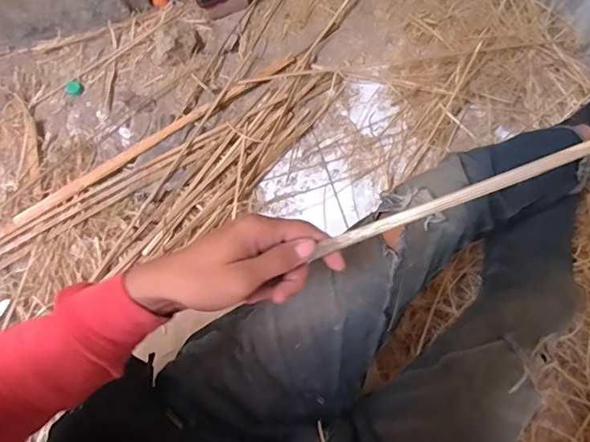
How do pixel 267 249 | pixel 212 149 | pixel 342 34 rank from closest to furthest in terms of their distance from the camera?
pixel 267 249
pixel 212 149
pixel 342 34

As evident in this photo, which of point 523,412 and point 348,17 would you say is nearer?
point 523,412

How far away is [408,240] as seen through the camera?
551 mm

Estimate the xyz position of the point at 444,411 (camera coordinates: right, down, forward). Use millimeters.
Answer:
(173, 221, 526)

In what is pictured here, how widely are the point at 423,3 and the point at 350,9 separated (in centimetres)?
17.6

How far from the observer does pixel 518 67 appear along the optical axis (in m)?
0.999

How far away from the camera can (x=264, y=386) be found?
0.508 m

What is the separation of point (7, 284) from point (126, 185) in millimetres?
287

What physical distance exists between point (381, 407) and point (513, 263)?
28.7cm

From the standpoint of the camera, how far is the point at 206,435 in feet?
1.587

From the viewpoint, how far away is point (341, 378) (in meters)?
0.542

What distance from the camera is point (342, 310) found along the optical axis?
52.7cm

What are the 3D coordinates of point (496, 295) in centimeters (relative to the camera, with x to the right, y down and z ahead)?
(27.1, 10.0, 60.8)

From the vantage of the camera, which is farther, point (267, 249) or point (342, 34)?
point (342, 34)

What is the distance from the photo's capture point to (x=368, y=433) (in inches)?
20.93

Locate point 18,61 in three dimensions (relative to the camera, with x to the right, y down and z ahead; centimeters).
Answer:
(-61.6, -35.7, 107.0)

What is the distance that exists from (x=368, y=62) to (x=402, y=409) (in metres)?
0.772

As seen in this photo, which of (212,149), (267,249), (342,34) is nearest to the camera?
(267,249)

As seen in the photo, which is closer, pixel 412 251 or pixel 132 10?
pixel 412 251

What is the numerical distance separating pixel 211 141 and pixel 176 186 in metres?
0.118

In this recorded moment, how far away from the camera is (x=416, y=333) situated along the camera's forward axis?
81.4 cm

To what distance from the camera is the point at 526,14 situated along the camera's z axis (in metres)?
0.985

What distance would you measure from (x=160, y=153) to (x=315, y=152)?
1.057 feet
